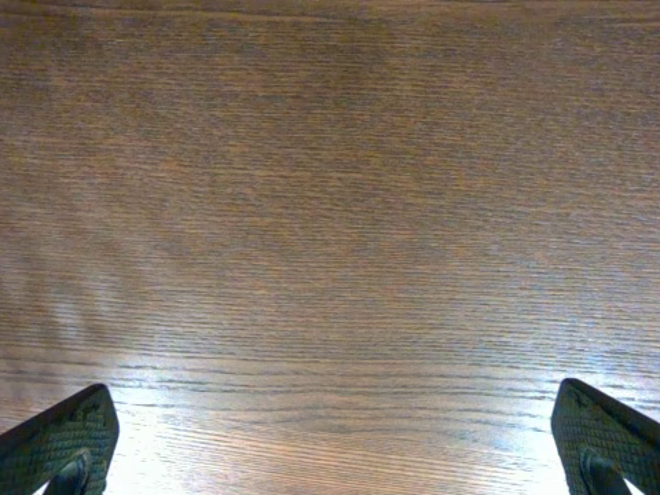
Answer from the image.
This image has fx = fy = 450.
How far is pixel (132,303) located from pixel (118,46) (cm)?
~10.4 cm.
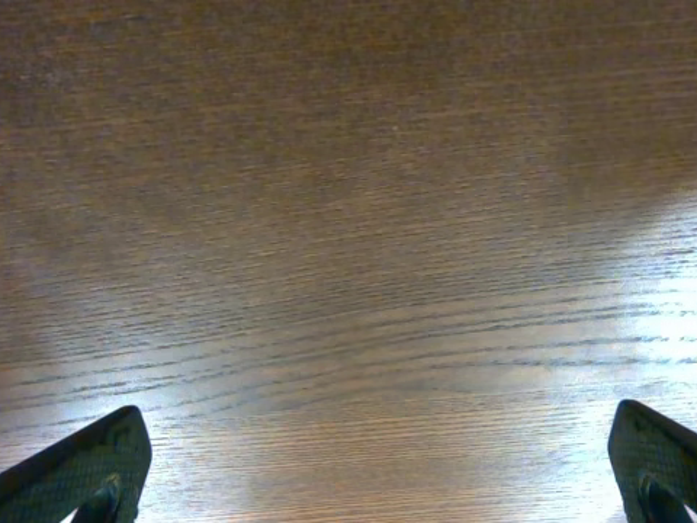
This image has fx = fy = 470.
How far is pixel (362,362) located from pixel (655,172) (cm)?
~12.3 cm.
